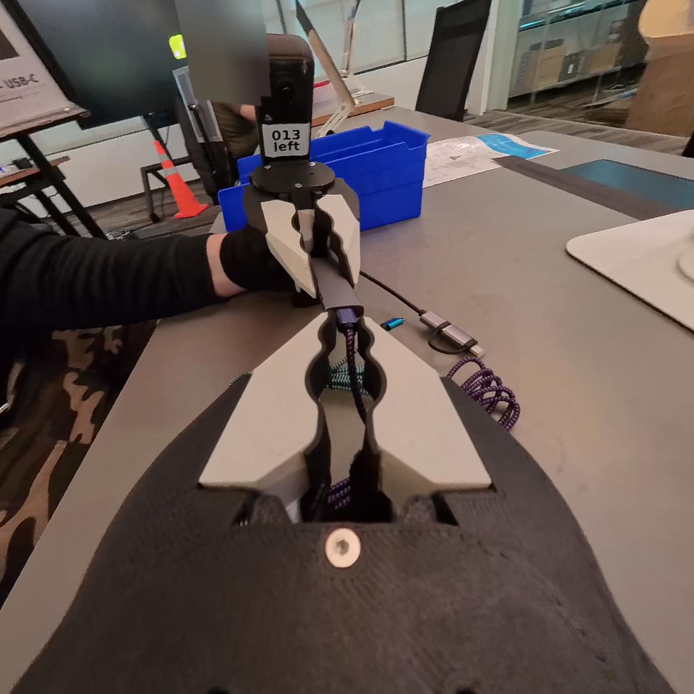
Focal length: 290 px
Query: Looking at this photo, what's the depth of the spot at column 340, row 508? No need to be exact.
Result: 0.17 meters or so.
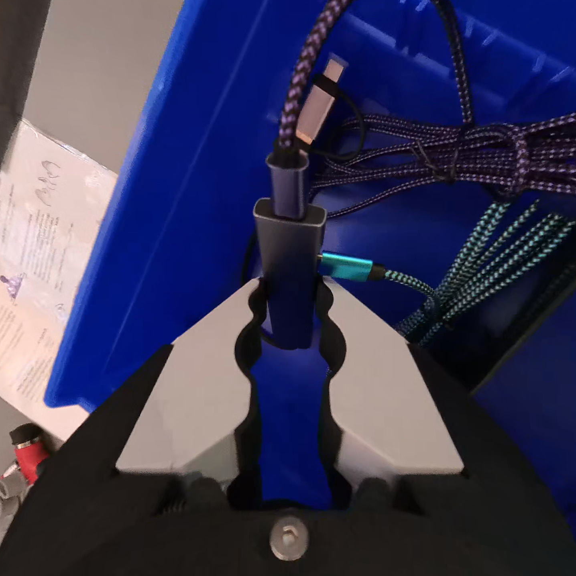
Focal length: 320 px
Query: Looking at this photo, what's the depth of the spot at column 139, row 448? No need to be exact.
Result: 0.06 meters or so.
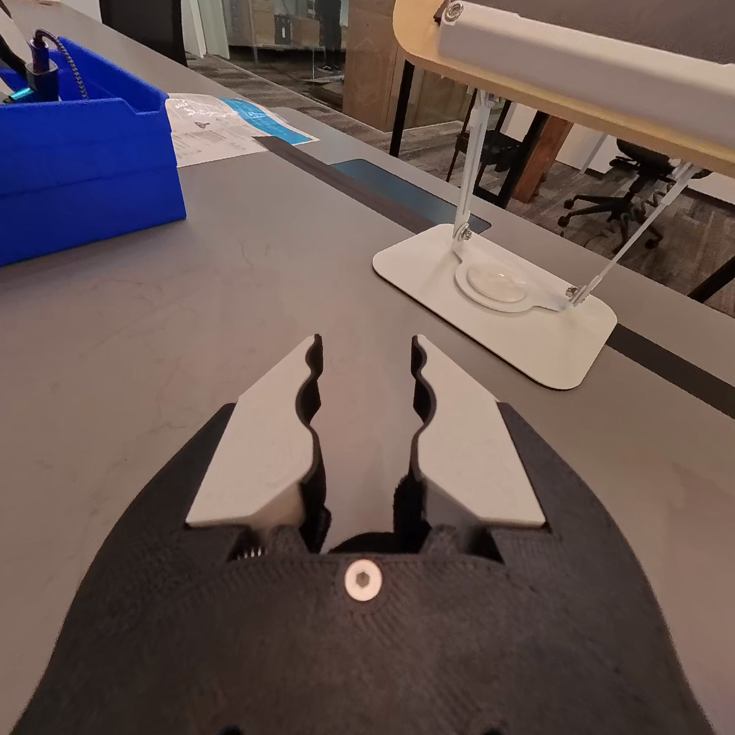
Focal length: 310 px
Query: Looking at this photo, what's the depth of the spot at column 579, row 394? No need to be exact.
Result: 0.25 meters or so.
